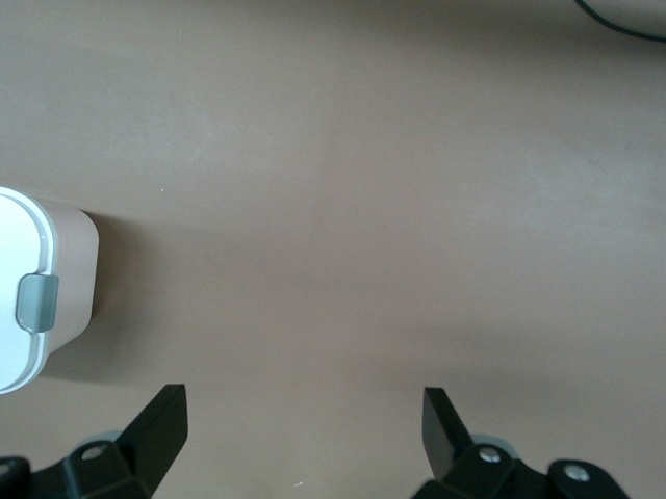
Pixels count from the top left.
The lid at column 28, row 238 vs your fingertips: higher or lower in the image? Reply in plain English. The lid at column 28, row 238 is higher in the image.
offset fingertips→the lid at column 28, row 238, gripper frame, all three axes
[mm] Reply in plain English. 321 mm to the left, 42 mm up and 281 mm forward, relative to the hand.
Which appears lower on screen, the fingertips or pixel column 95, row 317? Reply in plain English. In the frame, the fingertips appear lower than pixel column 95, row 317.
